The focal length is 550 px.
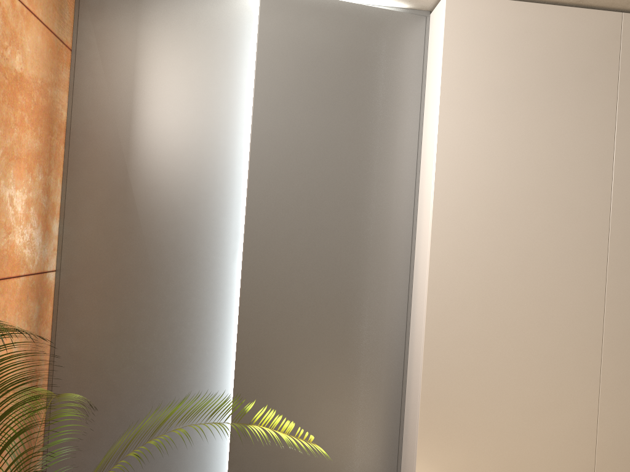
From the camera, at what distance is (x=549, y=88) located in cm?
237

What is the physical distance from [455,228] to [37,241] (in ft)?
5.63

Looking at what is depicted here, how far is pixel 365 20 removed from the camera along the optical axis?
2465 mm

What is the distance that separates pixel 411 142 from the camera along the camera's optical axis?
8.30ft

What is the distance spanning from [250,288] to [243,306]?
81 mm

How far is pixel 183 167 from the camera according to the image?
2441 millimetres

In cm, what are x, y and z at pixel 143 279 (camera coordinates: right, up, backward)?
(-76, -19, -242)

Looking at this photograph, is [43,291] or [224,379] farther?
[224,379]

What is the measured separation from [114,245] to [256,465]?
114cm

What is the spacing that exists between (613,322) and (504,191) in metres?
0.76

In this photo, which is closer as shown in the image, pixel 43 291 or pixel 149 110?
pixel 43 291

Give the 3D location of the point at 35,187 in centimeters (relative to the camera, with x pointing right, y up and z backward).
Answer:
(-109, 19, -213)

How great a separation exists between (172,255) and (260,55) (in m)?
0.96

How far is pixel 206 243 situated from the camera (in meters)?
2.45

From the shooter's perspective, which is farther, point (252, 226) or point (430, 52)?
point (430, 52)

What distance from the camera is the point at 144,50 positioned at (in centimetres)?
243

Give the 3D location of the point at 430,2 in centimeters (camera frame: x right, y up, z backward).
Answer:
(52, 105, -246)

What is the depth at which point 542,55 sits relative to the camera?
7.76 ft

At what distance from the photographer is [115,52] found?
2415mm

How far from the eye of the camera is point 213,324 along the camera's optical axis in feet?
8.04

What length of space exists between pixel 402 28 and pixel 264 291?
4.44ft
